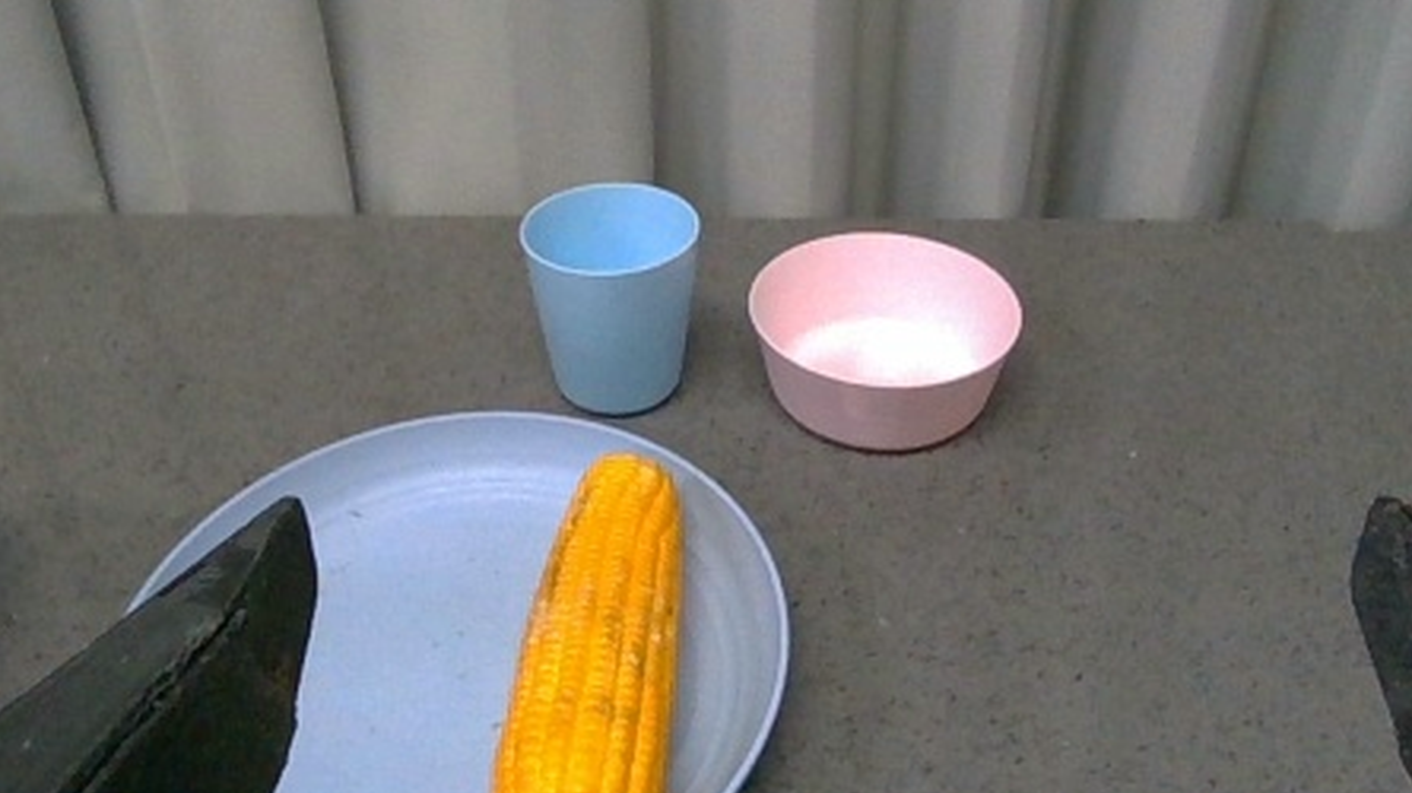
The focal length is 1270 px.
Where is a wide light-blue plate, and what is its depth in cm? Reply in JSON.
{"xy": [439, 509], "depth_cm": 50.1}
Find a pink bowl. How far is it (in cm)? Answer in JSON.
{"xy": [890, 328], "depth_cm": 60.6}
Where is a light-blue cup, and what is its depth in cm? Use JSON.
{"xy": [594, 334], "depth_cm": 53.4}
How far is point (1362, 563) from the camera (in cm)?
10.0
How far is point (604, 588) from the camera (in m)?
0.406
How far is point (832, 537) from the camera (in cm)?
49.5
